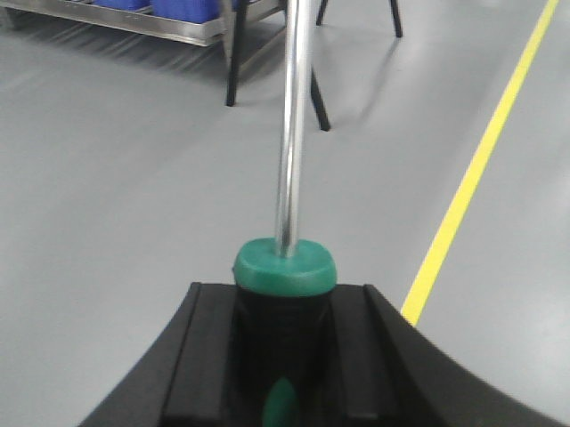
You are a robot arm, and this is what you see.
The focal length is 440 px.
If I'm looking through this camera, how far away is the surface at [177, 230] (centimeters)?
161.7

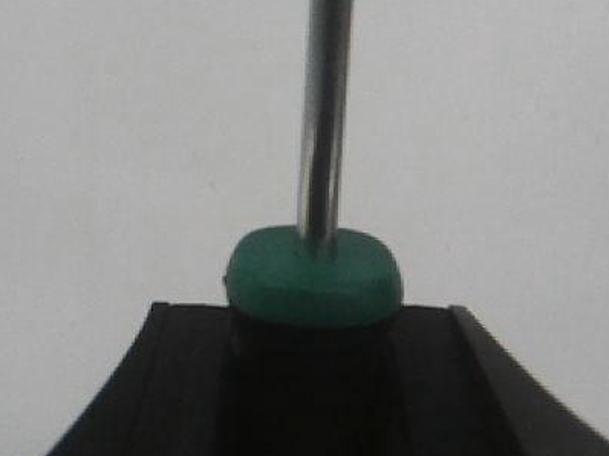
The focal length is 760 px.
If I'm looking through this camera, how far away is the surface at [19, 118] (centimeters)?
27.5

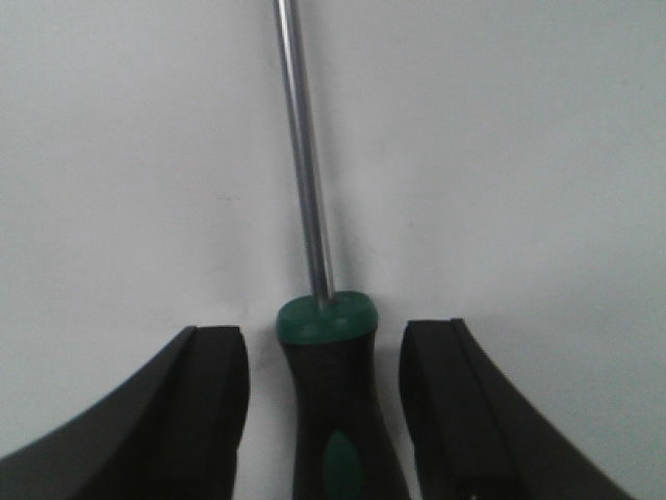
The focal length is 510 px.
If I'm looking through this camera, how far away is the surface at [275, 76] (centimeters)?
13.6

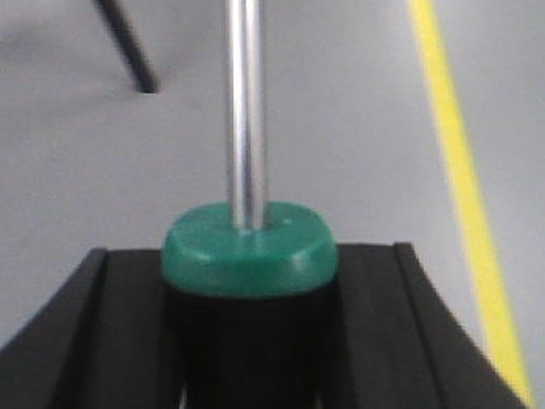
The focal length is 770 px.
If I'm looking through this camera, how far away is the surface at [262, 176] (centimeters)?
10.0

